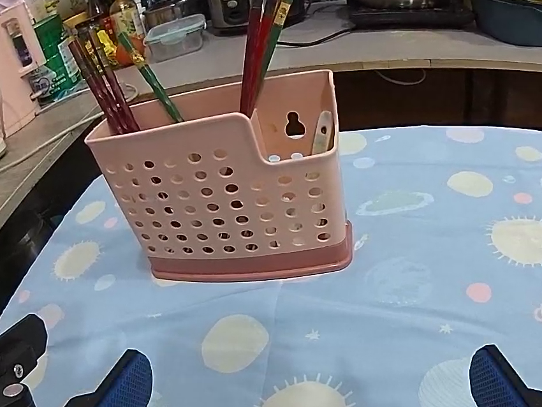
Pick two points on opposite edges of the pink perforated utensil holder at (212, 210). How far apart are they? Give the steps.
Real span ≈ 15.8 cm
Opposite edges: (206, 88), (231, 280)
Apparent span = √((231 − 206)² + (280 − 88)²) = 194 px
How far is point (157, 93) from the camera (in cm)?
28.1
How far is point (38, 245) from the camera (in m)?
0.57
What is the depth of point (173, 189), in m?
0.27
